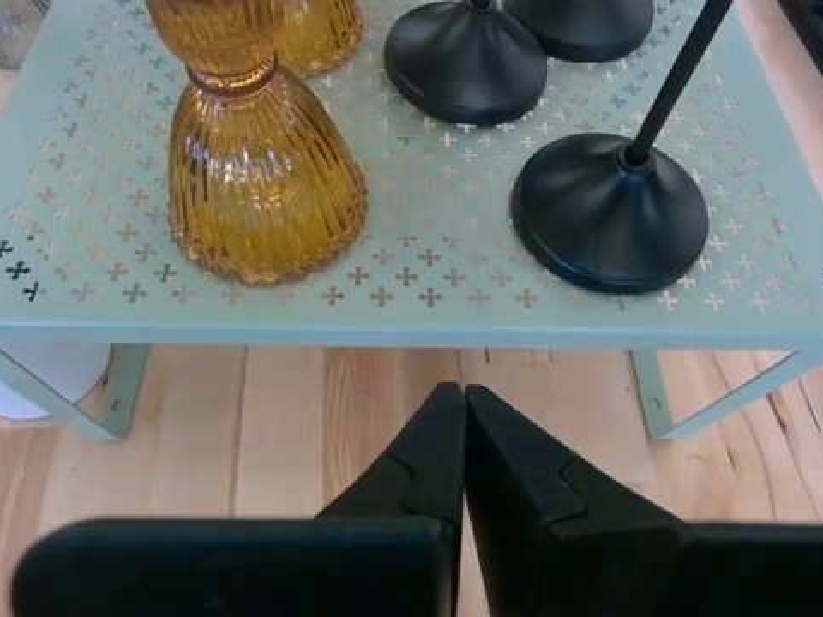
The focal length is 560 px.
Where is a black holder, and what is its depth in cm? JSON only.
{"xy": [465, 60], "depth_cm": 20.5}
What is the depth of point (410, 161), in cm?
20.9
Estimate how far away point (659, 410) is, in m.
0.31
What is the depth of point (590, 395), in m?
0.31
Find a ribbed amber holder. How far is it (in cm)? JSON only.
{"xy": [266, 180], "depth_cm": 16.3}
